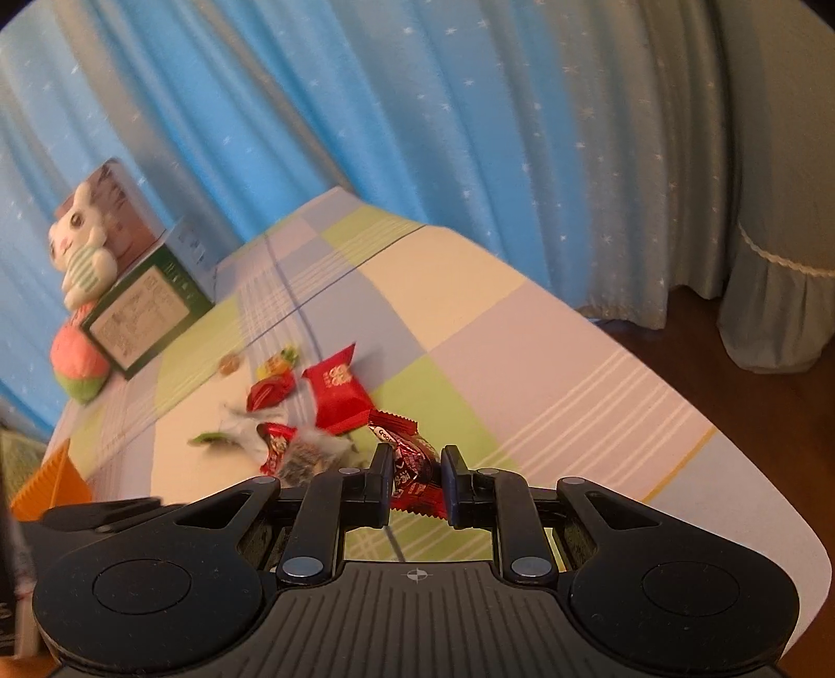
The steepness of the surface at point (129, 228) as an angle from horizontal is 90 deg.
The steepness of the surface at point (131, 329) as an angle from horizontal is 86 deg.
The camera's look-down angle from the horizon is 39 deg.
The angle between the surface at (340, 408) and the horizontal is 46 deg.
